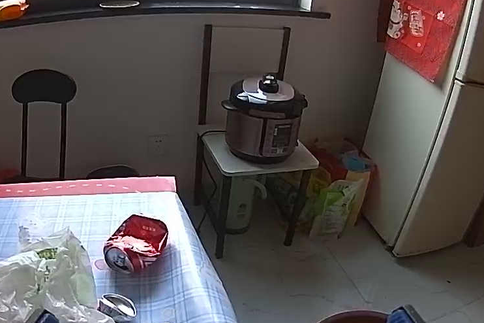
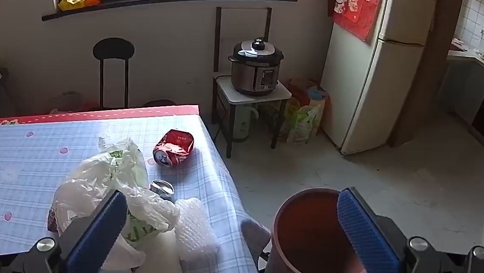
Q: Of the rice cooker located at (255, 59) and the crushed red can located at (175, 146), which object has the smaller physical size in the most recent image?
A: crushed red can
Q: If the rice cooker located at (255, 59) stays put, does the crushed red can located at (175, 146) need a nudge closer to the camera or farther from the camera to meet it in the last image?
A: farther
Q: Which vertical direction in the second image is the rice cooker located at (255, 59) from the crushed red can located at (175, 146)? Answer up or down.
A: up
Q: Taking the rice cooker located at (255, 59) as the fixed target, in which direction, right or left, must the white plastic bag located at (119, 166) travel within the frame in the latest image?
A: right
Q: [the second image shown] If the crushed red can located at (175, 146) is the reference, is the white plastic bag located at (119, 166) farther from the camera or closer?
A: closer
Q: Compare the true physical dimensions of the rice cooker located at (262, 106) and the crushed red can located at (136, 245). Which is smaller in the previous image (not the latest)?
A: crushed red can
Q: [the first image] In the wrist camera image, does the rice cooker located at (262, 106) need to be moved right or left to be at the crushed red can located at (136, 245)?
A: left
